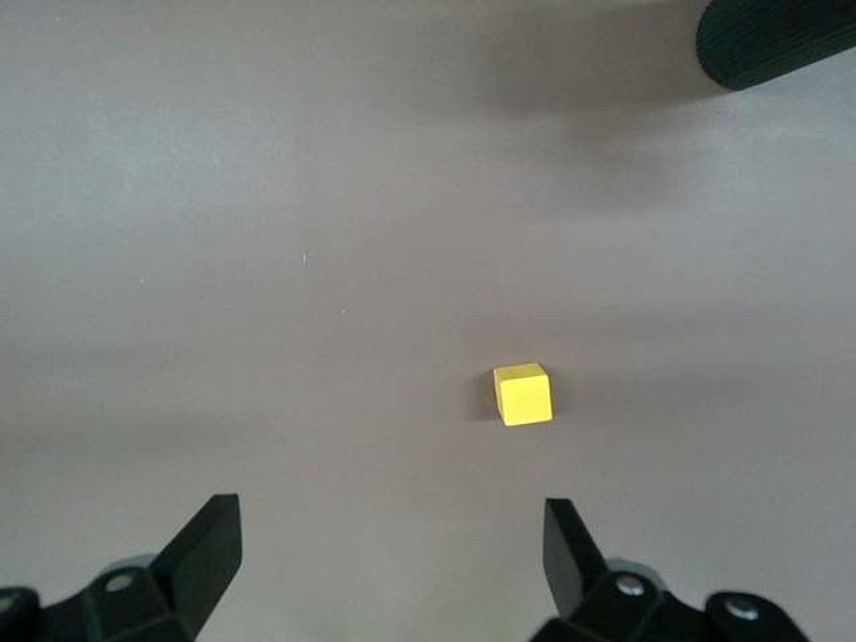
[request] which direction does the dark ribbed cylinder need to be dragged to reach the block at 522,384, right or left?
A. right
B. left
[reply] B. left
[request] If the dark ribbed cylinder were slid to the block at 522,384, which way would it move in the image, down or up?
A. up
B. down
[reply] B. down
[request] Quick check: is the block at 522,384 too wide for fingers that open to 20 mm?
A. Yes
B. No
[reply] A. Yes
